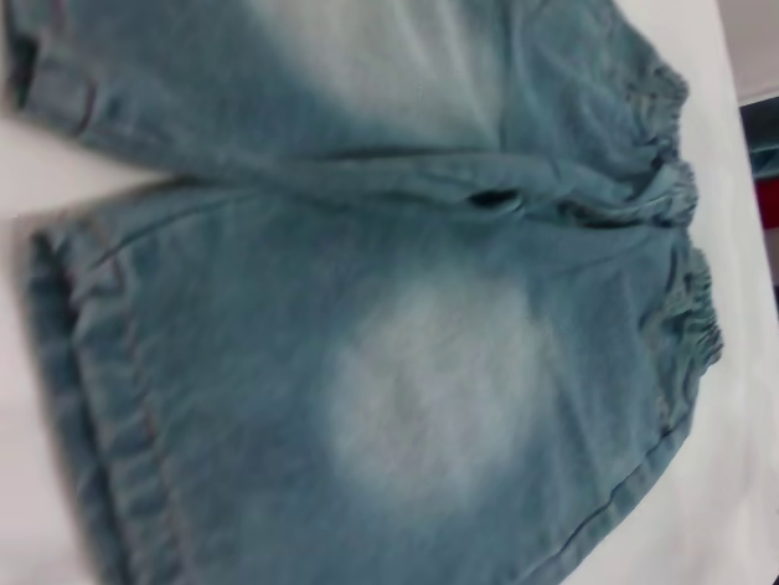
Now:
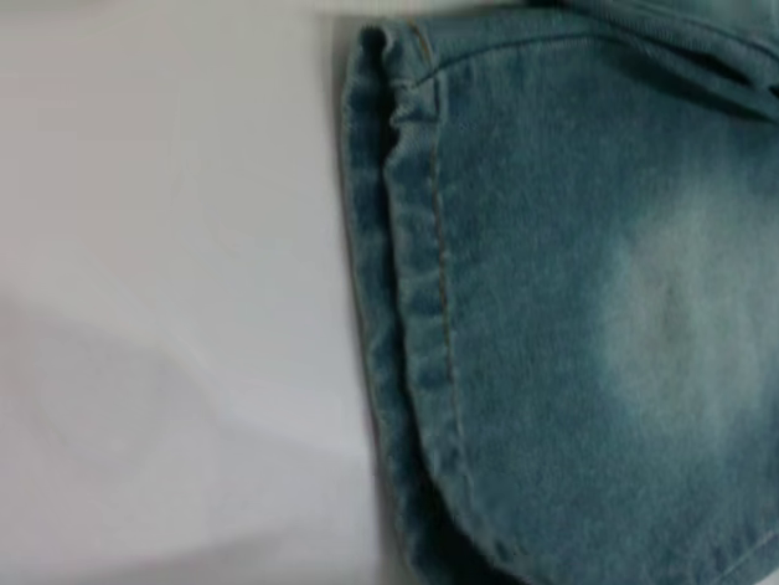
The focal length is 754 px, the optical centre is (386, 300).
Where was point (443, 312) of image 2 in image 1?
[151, 447]
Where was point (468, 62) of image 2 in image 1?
[154, 233]
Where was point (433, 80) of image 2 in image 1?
[112, 258]
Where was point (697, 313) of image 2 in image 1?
[432, 389]
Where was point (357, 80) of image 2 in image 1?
[34, 272]
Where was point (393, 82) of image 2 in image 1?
[67, 271]
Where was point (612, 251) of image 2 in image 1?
[334, 355]
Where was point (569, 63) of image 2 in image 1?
[268, 209]
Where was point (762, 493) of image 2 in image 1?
[521, 532]
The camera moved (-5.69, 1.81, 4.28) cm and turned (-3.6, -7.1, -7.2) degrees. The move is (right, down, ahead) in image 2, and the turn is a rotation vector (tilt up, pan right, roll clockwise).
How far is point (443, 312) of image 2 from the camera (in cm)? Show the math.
Match in image 1: (151, 447)
Lens distortion: small
Corrected for the turn = (151, 447) rotated by (3.6, 7.1, 7.2) degrees = (239, 371)
Shift in x = 239 - 443 = -204 px
Pixels from centre = 239 - 386 = -147 px
Depth = (focal length * move right - pixels from centre * move ahead) / shift = (754 * (-5.69) - (-147) * 4.28) / (-204) = (-4290.26 - (-629.16)) / (-204) = -3661.1 / (-204) = 17.9 cm
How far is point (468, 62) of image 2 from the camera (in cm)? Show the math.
Match in image 1: (154, 233)
Lens distortion: small
Corrected for the turn = (154, 233) rotated by (3.6, 7.1, 7.2) degrees = (264, 165)
Shift in x = 264 - 468 = -204 px
Pixels from centre = 264 - 386 = -122 px
Depth = (focal length * move right - pixels from centre * move ahead) / shift = (754 * (-5.69) - (-122) * 4.28) / (-204) = (-4290.26 - (-522.16)) / (-204) = -3768.1 / (-204) = 18.5 cm
